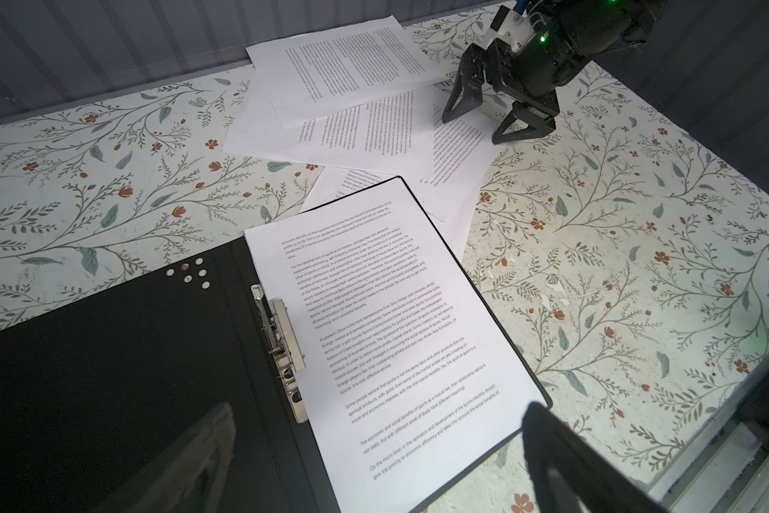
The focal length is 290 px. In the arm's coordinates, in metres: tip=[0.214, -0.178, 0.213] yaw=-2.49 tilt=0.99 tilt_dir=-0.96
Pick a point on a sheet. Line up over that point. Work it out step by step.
Sheet: pixel (418, 389)
Spot straight below the gripper: (361, 429)
Gap right in the picture ≈ 0.056 m
Gap up in the picture ≈ 0.032 m
Picture right, in the arm's axes = (cos(yaw), sin(yaw)) = (cos(-2.49), sin(-2.49)) = (-0.795, -0.606)
Picture up, in the arm's axes = (-sin(yaw), cos(yaw)) = (0.606, -0.795)
Move = gap right × picture right + gap up × picture up = 0.056 × (-0.795, -0.606) + 0.032 × (0.606, -0.795) = (-0.025, -0.059) m
New position = tip + move = (0.214, -0.178) + (-0.025, -0.059) = (0.189, -0.237) m
Distance to move = √((-0.025)² + (-0.059)²) = 0.064 m
Lined up already (within 0.02 m)? 0.064 ≥ 0.02, so no
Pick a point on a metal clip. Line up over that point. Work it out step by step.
Metal clip: pixel (285, 351)
Spot straight below the gripper: (361, 429)
Gap right in the picture ≈ -0.075 m
Gap up in the picture ≈ 0.063 m
Picture right, in the arm's axes = (cos(yaw), sin(yaw)) = (cos(-2.49), sin(-2.49)) = (-0.795, -0.606)
Picture up, in the arm's axes = (-sin(yaw), cos(yaw)) = (0.606, -0.795)
Move = gap right × picture right + gap up × picture up = -0.075 × (-0.795, -0.606) + 0.063 × (0.606, -0.795) = (0.098, -0.005) m
New position = tip + move = (0.214, -0.178) + (0.098, -0.005) = (0.312, -0.183) m
Distance to move = √(0.098² + (-0.005)²) = 0.098 m
Lined up already (within 0.02 m)? 0.098 ≥ 0.02, so no
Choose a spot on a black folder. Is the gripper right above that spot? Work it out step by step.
Black folder: pixel (129, 399)
Spot straight below the gripper: (361, 429)
Gap right in the picture ≈ -0.210 m
Gap up in the picture ≈ 0.023 m
Picture right, in the arm's axes = (cos(yaw), sin(yaw)) = (cos(-2.49), sin(-2.49)) = (-0.795, -0.606)
Picture up, in the arm's axes = (-sin(yaw), cos(yaw)) = (0.606, -0.795)
Move = gap right × picture right + gap up × picture up = -0.210 × (-0.795, -0.606) + 0.023 × (0.606, -0.795) = (0.181, 0.109) m
New position = tip + move = (0.214, -0.178) + (0.181, 0.109) = (0.395, -0.069) m
Distance to move = √(0.181² + 0.109²) = 0.211 m
Lined up (within 0.02 m)? 0.211 ≥ 0.02, so no
